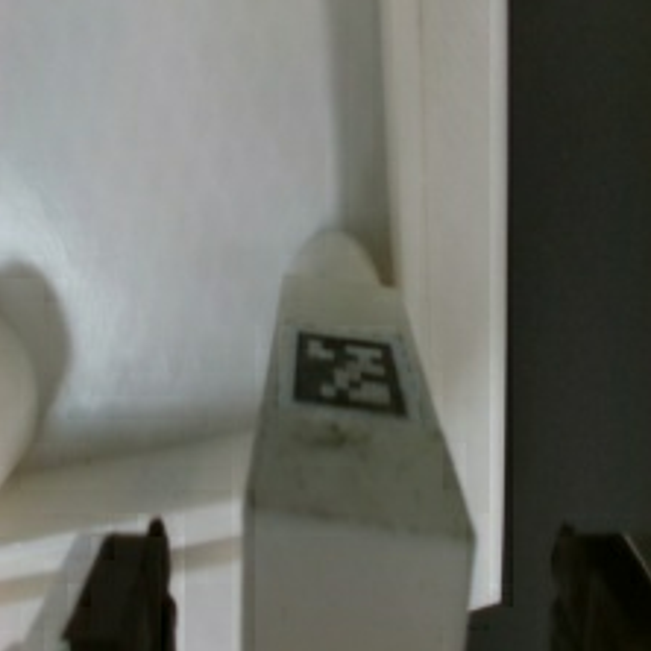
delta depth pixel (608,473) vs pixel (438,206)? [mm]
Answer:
48
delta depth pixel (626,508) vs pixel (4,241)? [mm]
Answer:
26
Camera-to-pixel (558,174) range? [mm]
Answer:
146
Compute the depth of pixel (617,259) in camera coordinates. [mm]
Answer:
152
